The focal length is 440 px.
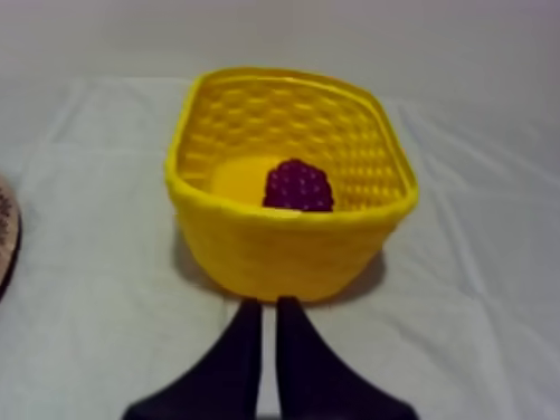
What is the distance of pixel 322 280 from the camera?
315 millimetres

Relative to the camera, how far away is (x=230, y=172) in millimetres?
452

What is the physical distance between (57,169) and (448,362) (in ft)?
1.401

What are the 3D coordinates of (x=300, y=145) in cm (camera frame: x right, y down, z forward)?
(2.2, -7.0, 46.8)

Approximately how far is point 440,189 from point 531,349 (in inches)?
8.62

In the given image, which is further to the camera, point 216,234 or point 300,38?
point 300,38

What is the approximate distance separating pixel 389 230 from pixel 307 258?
0.197 feet

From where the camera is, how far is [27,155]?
1.436 feet

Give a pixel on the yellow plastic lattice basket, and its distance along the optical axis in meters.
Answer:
(280, 251), 0.283 meters

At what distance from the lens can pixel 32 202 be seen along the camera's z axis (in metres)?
0.386

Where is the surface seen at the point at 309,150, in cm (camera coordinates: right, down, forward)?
(3.1, -6.5, 46.8)

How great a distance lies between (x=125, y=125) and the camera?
502mm

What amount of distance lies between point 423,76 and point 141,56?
42.8 cm

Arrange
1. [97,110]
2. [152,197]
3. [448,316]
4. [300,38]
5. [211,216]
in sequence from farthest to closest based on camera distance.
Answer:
[300,38]
[97,110]
[152,197]
[448,316]
[211,216]

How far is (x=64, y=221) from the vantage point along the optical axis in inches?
14.67

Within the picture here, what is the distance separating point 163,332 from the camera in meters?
0.306

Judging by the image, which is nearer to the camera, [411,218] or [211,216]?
[211,216]

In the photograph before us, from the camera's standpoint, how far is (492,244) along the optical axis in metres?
0.424
